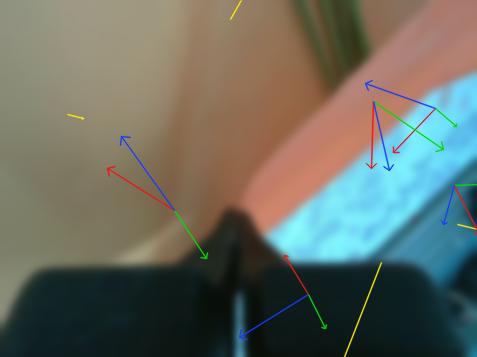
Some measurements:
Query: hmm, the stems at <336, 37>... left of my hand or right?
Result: Right
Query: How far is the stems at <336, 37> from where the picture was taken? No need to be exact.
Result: Approx. 170mm
